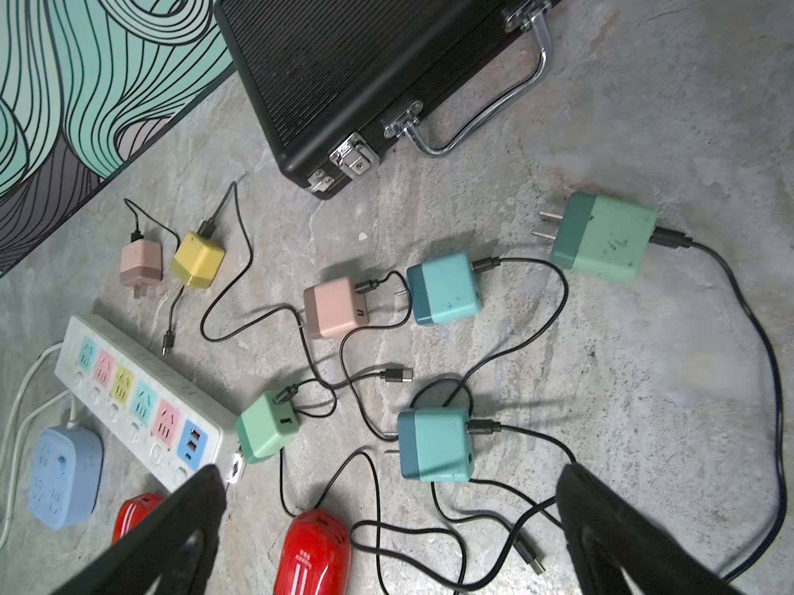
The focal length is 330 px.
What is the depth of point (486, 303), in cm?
24.2
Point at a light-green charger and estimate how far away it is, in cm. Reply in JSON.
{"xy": [268, 428], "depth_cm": 27.5}
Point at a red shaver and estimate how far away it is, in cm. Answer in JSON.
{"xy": [311, 557], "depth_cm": 24.3}
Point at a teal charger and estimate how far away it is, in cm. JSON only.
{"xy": [435, 445], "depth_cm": 21.7}
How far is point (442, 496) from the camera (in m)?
0.240
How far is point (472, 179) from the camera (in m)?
0.258
